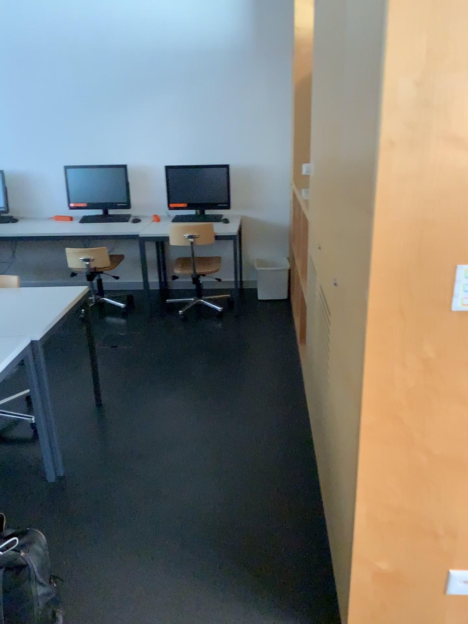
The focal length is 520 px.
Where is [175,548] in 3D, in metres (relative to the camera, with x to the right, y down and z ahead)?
(-0.22, 0.94, 2.00)

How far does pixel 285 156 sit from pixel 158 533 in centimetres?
360

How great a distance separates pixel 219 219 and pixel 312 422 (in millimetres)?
2610

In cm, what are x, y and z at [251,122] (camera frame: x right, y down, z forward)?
(16, -165, 464)

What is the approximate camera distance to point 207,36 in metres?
4.42

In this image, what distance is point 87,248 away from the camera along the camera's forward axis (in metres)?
4.60

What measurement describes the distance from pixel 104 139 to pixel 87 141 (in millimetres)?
161

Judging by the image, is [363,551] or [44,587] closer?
[363,551]

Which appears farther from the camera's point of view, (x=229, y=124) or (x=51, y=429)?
(x=229, y=124)

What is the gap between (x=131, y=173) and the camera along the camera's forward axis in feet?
15.9

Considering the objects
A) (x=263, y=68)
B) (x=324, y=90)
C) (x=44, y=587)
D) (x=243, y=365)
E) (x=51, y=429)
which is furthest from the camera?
(x=263, y=68)

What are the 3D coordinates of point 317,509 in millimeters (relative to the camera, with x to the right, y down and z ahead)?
(351, 855, 2160)

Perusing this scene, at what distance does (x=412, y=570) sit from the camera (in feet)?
4.87

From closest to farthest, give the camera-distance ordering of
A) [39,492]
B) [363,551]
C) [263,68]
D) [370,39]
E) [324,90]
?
[370,39] → [363,551] → [324,90] → [39,492] → [263,68]

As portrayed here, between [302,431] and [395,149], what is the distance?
1903mm

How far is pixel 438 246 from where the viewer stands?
117 centimetres

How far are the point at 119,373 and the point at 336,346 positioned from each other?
75.7 inches

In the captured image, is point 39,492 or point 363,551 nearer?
point 363,551

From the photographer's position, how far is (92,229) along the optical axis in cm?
437

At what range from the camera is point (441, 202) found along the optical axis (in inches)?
44.6

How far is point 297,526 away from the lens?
6.86 ft

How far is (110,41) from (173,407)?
3.35 meters

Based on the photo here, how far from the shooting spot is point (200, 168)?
4.63 meters
